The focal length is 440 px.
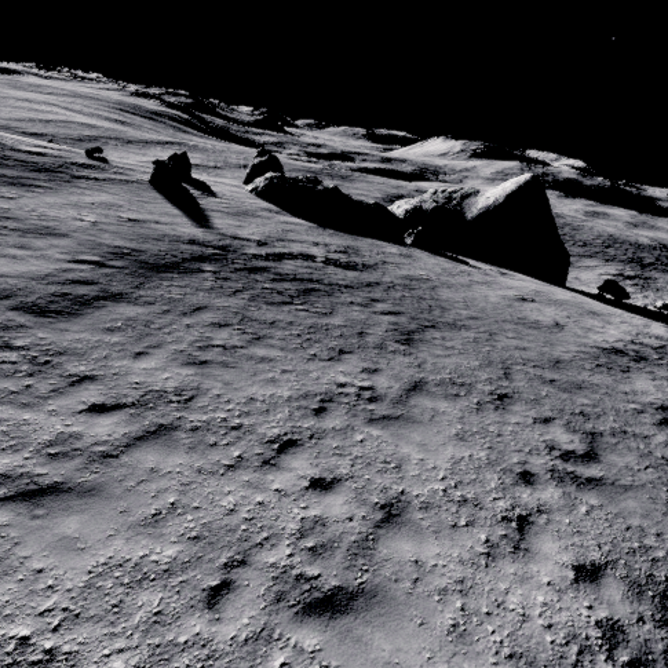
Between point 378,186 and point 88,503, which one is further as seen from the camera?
point 378,186

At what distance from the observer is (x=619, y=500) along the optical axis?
8.11 metres

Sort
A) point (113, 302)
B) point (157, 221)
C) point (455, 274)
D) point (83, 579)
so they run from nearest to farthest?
point (83, 579) → point (113, 302) → point (157, 221) → point (455, 274)

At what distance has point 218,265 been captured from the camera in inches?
604

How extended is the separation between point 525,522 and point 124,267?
12598 millimetres

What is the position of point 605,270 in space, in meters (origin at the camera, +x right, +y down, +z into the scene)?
(35.94, -8.42, 57.40)

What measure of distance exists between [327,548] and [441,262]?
18.1 m

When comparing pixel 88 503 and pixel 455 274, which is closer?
pixel 88 503

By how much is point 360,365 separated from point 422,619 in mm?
6175

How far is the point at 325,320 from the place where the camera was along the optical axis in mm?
12988

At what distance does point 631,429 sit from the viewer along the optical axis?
1054cm

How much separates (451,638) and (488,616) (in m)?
0.65

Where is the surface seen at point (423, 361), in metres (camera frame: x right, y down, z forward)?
(2.41, 0.73, 11.77)

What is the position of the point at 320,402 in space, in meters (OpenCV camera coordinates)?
(-0.28, 1.43, 9.23)

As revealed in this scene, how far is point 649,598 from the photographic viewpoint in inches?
247

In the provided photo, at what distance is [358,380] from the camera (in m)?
10.3

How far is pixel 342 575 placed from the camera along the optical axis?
5.76 metres

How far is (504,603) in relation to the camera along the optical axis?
5791 millimetres

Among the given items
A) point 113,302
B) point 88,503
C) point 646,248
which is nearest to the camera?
point 88,503

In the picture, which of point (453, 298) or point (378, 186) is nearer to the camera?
point (453, 298)

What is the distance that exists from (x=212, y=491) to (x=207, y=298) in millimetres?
7295

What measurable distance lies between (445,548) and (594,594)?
2.11 m

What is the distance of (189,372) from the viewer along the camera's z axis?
9.35 metres
